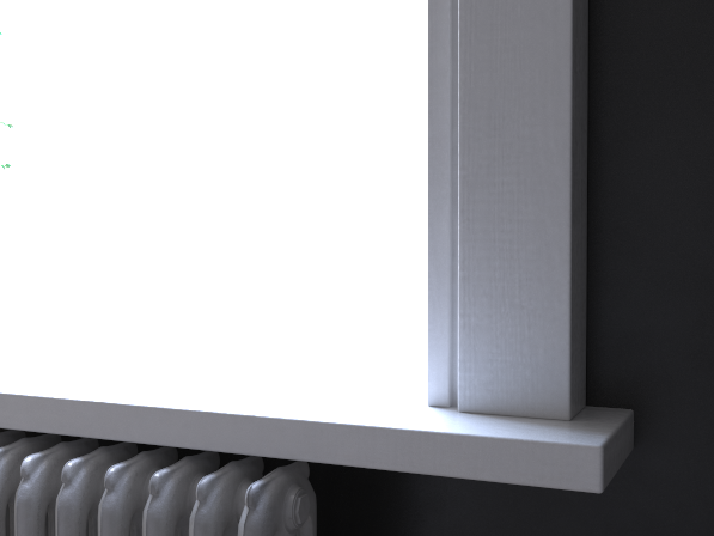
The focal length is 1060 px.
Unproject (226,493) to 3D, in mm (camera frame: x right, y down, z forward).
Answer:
(-208, 360, 1686)

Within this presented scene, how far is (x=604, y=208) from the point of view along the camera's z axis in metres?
1.77

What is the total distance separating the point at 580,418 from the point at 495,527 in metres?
0.30

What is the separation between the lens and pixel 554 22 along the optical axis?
164cm

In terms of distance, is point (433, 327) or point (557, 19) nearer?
point (557, 19)

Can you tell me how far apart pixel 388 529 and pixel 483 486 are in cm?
20

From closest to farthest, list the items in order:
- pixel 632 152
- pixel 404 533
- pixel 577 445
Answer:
1. pixel 577 445
2. pixel 632 152
3. pixel 404 533

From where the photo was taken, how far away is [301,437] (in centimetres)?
166

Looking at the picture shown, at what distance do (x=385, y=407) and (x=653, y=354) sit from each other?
17.3 inches

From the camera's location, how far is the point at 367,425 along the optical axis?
1625 millimetres

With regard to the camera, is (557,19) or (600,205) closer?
(557,19)

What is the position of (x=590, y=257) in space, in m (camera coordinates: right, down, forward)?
(0.38, -0.02, 1.78)

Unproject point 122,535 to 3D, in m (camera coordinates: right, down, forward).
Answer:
(-0.38, 0.44, 1.72)

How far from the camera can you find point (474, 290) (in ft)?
5.62

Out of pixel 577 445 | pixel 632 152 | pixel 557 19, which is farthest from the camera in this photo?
pixel 632 152

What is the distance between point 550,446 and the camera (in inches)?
59.8

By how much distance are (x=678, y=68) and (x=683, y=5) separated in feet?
0.32

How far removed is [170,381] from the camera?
2.03 m

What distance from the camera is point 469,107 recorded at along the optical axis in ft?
5.58

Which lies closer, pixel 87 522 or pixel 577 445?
pixel 577 445

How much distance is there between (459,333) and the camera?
1724 millimetres

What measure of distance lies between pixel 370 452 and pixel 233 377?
53cm

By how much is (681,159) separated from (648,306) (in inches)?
9.4
